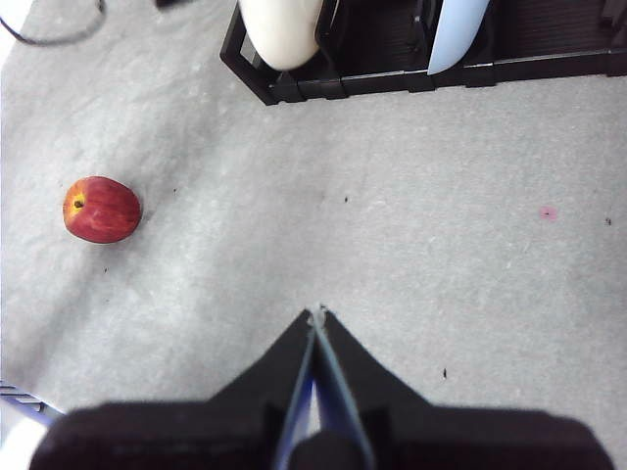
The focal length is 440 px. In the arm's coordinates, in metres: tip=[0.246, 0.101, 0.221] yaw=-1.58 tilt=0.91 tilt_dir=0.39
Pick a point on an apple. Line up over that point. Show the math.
Apple: pixel (101, 210)
Spot straight below the gripper: (453, 389)
Offset right in the image ≈ -0.326 m
Offset up in the image ≈ 0.182 m
Image right, in the arm's axes = (cos(yaw), sin(yaw)) = (cos(-1.58), sin(-1.58)) = (-0.009, -1.000)
Image up, in the arm's axes = (-sin(yaw), cos(yaw)) = (1.000, -0.009)
Move = offset right · image right + offset up · image up = -0.326 · (-0.009, -1.000) + 0.182 · (1.000, -0.009) = (0.185, 0.324) m
New position = tip + move = (0.246, 0.101) + (0.185, 0.324) = (0.431, 0.425) m
Distance to move = √(0.185² + 0.324²) = 0.373 m
Lined up before moving (within 0.02 m)? 0.373 ≥ 0.02, so no
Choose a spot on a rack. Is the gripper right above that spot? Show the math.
Rack: pixel (293, 85)
Spot straight below the gripper: (453, 389)
Offset right in the image ≈ -0.113 m
Offset up in the image ≈ 0.281 m
Image right, in the arm's axes = (cos(yaw), sin(yaw)) = (cos(-1.58), sin(-1.58)) = (-0.009, -1.000)
Image up, in the arm's axes = (-sin(yaw), cos(yaw)) = (1.000, -0.009)
Move = offset right · image right + offset up · image up = -0.113 · (-0.009, -1.000) + 0.281 · (1.000, -0.009) = (0.282, 0.110) m
New position = tip + move = (0.246, 0.101) + (0.282, 0.110) = (0.528, 0.211) m
Distance to move = √(0.282² + 0.110²) = 0.303 m
Lined up (within 0.02 m)? 0.303 ≥ 0.02, so no
